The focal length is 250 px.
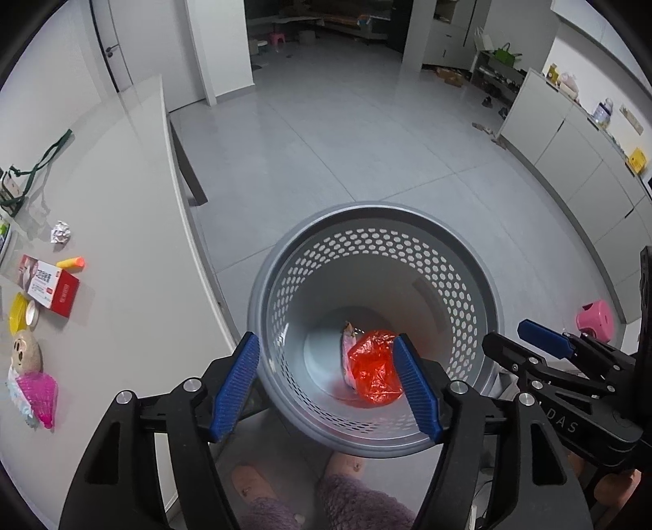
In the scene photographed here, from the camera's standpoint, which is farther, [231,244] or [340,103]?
[340,103]

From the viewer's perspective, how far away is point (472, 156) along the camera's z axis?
1454 millimetres

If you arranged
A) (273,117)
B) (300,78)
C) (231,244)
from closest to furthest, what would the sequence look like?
(231,244)
(273,117)
(300,78)

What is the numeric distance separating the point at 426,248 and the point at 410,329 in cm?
16.1

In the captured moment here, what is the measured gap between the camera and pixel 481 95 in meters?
2.156

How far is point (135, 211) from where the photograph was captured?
240mm

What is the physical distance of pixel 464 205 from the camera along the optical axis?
122.6 cm

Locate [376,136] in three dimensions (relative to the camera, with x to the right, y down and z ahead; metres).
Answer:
(0.332, -0.902, 1.459)

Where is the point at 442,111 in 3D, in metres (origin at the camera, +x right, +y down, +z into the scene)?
(1.050, -1.465, 1.743)

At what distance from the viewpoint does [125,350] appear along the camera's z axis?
172 mm

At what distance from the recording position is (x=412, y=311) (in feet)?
1.256

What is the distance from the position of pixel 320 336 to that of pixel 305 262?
0.184 metres

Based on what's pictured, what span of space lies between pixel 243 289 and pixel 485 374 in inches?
36.51

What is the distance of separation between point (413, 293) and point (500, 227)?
4.014ft

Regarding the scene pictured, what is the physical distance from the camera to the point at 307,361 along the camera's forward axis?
1.346 ft

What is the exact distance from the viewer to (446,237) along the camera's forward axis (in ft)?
0.872

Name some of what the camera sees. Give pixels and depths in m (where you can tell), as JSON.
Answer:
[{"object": "grey perforated basket", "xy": [375, 261], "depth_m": 0.347}, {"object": "yellow lid", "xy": [18, 316]}, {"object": "pink mesh pouf", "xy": [39, 394]}]

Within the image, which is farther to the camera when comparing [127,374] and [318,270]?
[318,270]
